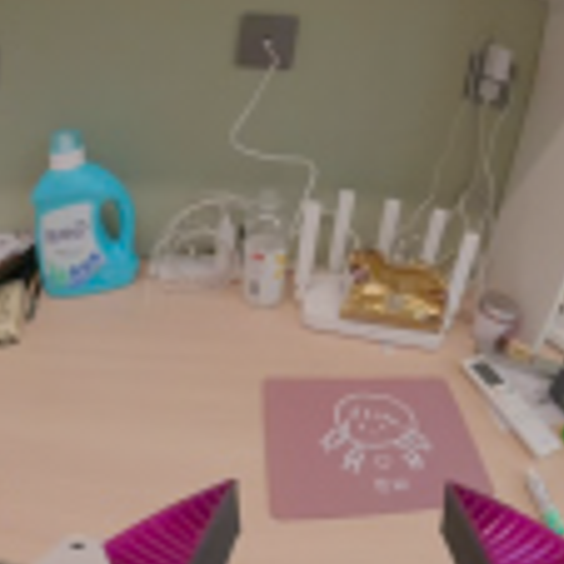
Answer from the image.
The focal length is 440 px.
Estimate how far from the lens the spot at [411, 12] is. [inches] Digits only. 23.1
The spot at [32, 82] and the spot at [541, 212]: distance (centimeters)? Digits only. 91.0
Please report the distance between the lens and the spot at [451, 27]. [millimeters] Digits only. 594
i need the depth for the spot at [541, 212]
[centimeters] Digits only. 61.8
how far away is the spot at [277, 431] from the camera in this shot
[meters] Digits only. 0.494
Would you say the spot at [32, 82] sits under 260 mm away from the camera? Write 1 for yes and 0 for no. 0
